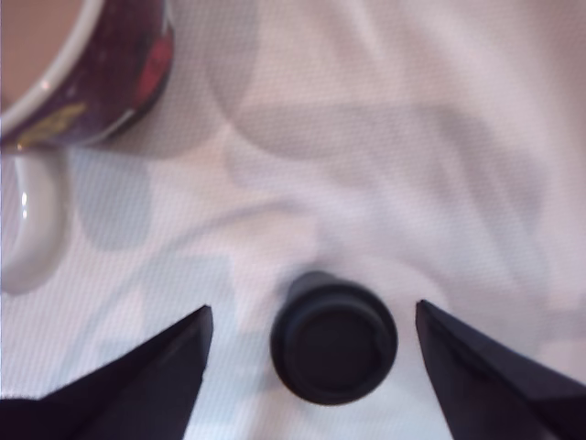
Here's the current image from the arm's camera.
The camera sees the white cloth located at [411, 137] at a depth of 173 millimetres.
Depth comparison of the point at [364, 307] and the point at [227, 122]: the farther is the point at [227, 122].
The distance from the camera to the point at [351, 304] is 137 millimetres.
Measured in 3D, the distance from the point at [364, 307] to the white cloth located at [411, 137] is 76 millimetres.
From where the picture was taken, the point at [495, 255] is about 183 millimetres away.
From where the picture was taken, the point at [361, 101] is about 169 millimetres away.
